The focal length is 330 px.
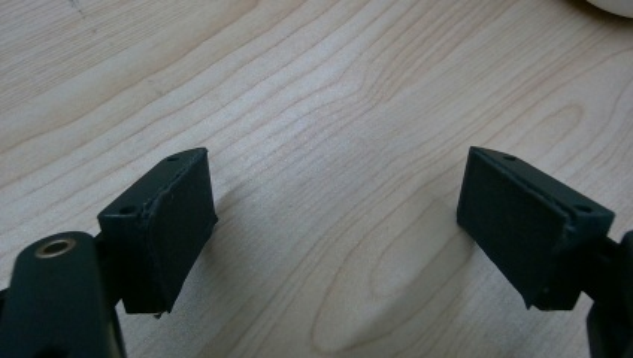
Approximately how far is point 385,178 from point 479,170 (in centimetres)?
3.2

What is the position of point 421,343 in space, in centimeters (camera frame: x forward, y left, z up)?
(9.2, -3.0, -4.7)

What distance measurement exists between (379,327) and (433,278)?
0.073ft

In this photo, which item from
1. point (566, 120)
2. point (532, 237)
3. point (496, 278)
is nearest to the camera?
point (532, 237)

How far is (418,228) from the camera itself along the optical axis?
105 mm

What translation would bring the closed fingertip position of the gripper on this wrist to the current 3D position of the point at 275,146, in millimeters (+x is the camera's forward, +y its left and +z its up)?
(8, 19, 7)

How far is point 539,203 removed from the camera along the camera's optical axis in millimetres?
69

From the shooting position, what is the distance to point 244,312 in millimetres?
94

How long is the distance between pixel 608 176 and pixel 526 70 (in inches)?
2.00

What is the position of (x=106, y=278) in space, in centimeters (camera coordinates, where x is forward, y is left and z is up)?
(6.1, 4.0, -1.9)

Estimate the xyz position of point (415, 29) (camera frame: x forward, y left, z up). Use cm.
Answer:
(14.0, -4.3, 6.6)

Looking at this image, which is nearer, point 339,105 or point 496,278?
point 496,278

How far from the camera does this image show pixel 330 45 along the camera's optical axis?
0.135 meters

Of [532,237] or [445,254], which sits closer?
[532,237]

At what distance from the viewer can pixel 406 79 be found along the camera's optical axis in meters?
0.129

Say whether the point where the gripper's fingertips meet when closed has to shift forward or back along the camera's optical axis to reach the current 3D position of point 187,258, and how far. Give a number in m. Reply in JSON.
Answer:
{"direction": "back", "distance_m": 0.029}

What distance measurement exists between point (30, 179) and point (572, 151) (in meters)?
0.190

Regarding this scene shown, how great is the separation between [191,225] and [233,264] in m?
0.024

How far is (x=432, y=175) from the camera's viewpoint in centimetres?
11.3

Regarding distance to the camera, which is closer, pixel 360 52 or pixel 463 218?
pixel 463 218

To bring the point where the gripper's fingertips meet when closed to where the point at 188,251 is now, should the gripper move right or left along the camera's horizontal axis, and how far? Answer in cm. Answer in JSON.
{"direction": "left", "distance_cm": 3.6}

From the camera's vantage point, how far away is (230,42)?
0.135m

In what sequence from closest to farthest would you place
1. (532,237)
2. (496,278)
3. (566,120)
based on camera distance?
(532,237) → (496,278) → (566,120)

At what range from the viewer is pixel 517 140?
0.392 ft

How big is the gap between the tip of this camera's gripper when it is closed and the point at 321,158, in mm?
8

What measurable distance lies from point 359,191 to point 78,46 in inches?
5.03

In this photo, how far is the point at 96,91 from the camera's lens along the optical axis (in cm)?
12.3
